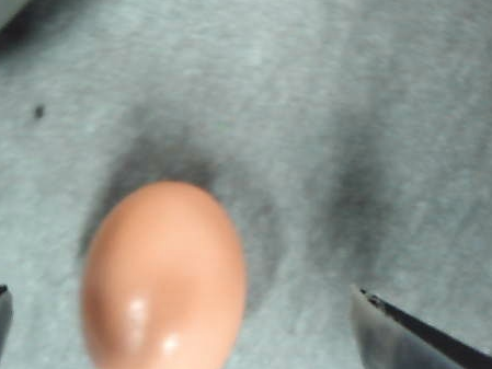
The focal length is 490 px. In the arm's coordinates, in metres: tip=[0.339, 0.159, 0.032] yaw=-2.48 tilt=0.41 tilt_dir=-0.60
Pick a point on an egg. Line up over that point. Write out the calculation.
Egg: at (164, 271)
Where the gripper would land: (191, 299)
Gap right in the picture ≈ -0.004 m
Gap up in the picture ≈ 0.009 m
Picture right, in the arm's axes = (cos(yaw), sin(yaw)) = (cos(-2.48), sin(-2.48)) = (-0.789, -0.614)
Picture up, in the arm's axes = (-sin(yaw), cos(yaw)) = (0.614, -0.789)
Move = gap right · picture right + gap up · picture up = -0.004 · (-0.789, -0.614) + 0.009 · (0.614, -0.789) = (0.009, -0.005) m
New position = tip + move = (0.339, 0.159) + (0.009, -0.005) = (0.348, 0.154) m
Distance to move = √(0.009² + (-0.005)²) = 0.010 m
Lined up already (within 0.02 m)? 0.010 < 0.02, so yes
